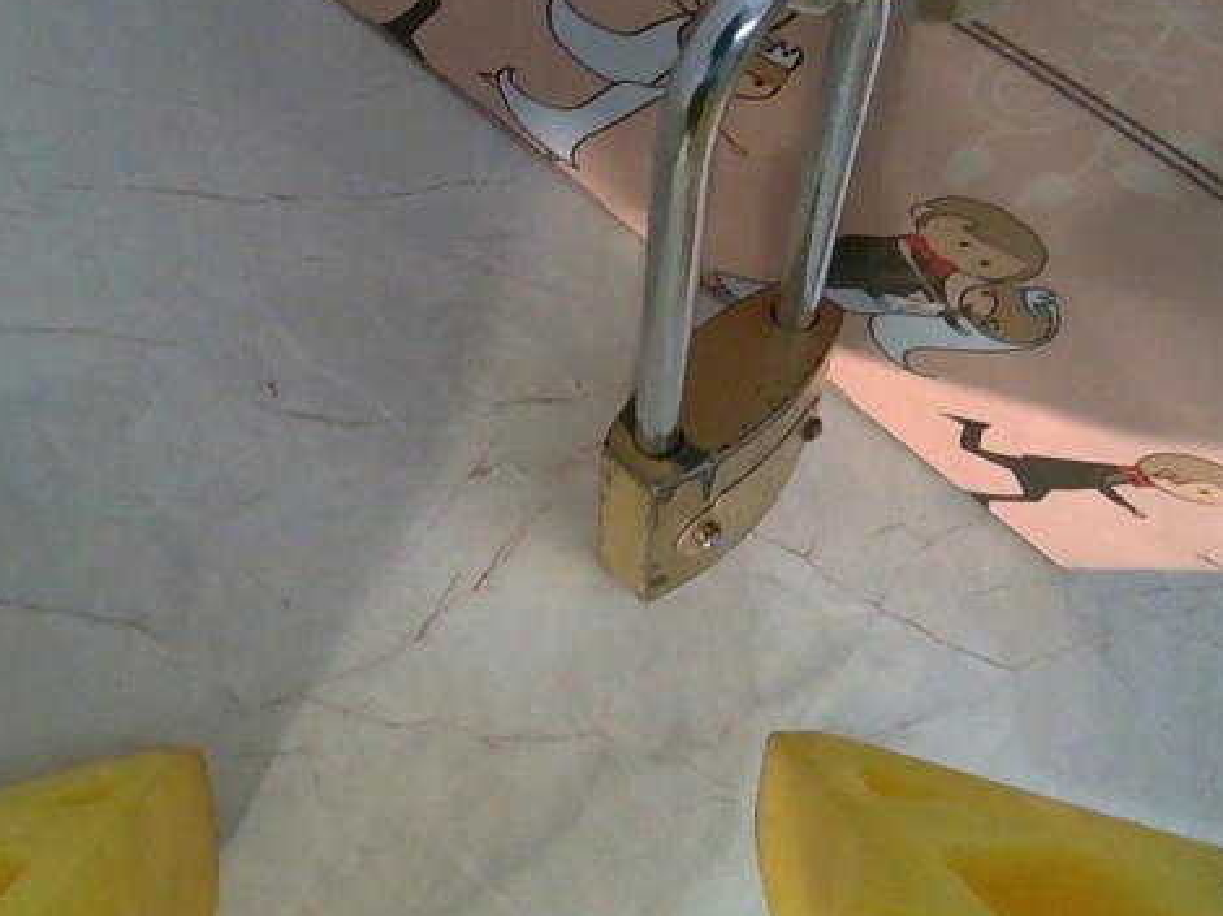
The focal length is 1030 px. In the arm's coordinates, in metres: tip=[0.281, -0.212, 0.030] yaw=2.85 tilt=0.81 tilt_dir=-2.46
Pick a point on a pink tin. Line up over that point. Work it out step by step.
Pink tin: pixel (1115, 245)
Where the gripper would land: (414, 770)
Gap right in the image ≈ 0.044 m
Gap up in the image ≈ 0.048 m
Image right, in the arm's axes = (cos(yaw), sin(yaw)) = (cos(2.85), sin(2.85)) = (-0.958, 0.287)
Image up, in the arm's axes = (-sin(yaw), cos(yaw)) = (-0.287, -0.958)
Move = gap right * image right + gap up * image up = 0.044 * (-0.958, 0.287) + 0.048 * (-0.287, -0.958) = (-0.056, -0.033) m
Target = tip + move = (0.281, -0.212) + (-0.056, -0.033) = (0.225, -0.245) m
Length of the move = sqrt((-0.056)^2 + (-0.033)^2) = 0.065 m
Lined up to begin with (within 0.02 m)? 0.065 >= 0.02, so no
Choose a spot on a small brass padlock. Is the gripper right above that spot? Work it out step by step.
Small brass padlock: pixel (711, 459)
Where the gripper would land: (414, 770)
Gap right in the image ≈ 0.018 m
Gap up in the image ≈ 0.030 m
Image right, in the arm's axes = (cos(yaw), sin(yaw)) = (cos(2.85), sin(2.85)) = (-0.958, 0.287)
Image up, in the arm's axes = (-sin(yaw), cos(yaw)) = (-0.287, -0.958)
Move = gap right * image right + gap up * image up = 0.018 * (-0.958, 0.287) + 0.030 * (-0.287, -0.958) = (-0.026, -0.024) m
Target = tip + move = (0.281, -0.212) + (-0.026, -0.024) = (0.255, -0.236) m
Length of the move = sqrt((-0.026)^2 + (-0.024)^2) = 0.035 m
Lined up (within 0.02 m)? 0.035 >= 0.02, so no
